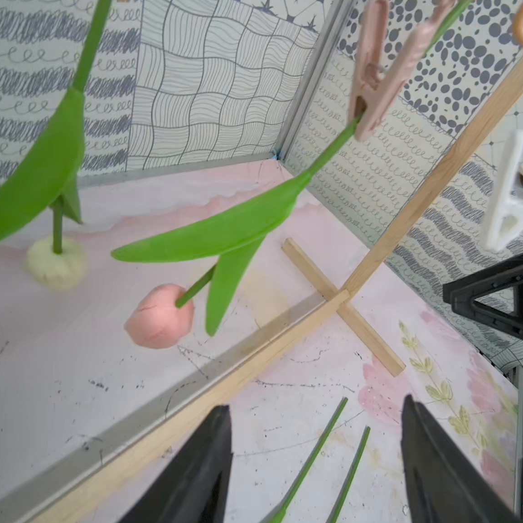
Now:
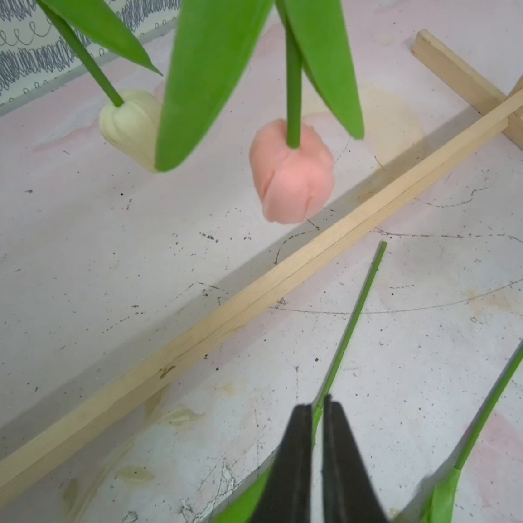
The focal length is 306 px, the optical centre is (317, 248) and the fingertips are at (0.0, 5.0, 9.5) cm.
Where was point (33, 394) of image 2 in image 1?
out of view
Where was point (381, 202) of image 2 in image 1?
[262, 360]
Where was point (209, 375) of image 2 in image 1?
out of view
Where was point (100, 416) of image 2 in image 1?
out of view
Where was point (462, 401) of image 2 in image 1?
out of view
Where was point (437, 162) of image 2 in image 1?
[298, 330]
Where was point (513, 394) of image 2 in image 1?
[350, 514]
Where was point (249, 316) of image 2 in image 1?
[138, 468]
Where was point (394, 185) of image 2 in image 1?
[272, 347]
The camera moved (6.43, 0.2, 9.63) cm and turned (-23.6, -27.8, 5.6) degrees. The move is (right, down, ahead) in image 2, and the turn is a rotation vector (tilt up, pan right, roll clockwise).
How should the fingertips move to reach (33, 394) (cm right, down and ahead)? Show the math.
Match in image 1: out of view, so can't triangulate
Depth by eye ≈ 23.1 cm
Right of the camera ≈ -21.5 cm
Down from the camera ≈ 10.4 cm
Offset = (right, down, depth) - fingertips = (-21.5, 10.4, 23.1) - (0.0, 5.0, 9.5) = (-21.5, 5.4, 13.6) cm
Is that point where the fingertips would close? no
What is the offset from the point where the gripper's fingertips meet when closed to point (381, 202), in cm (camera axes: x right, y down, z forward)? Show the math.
Match in image 1: (262, 360)
Lens distortion: small
Without the rotation = (262, 360) rotated by (23.6, 27.8, -5.6) degrees = (420, 226)
Disparity in x = 420 - 381 = 39 px
Pixels from centre = 420 - 317 = 103 px
Depth = (focal length × move right - pixels from centre × move ahead) / disparity = (306 × 6.43 - 103 × 9.63) / 39 = (1967.58 - 991.89) / 39 = 975.69 / 39 = 25.0 cm
Right of the camera ≈ 5.3 cm
Down from the camera ≈ -3.5 cm
Offset = (right, down, depth) - fingertips = (5.3, -3.5, 25.0) - (0.0, 5.0, 9.5) = (5.3, -8.5, 15.5) cm
Is that point where the fingertips would close? no
